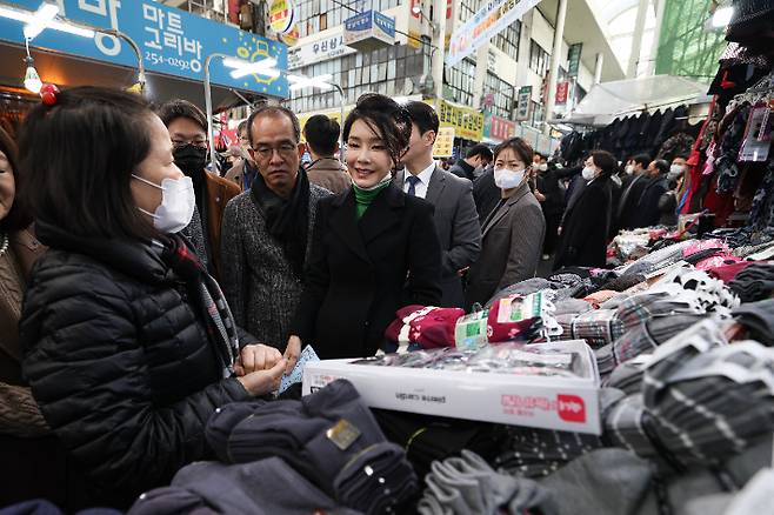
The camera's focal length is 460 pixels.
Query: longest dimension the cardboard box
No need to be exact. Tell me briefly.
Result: I'd say 39 cm.
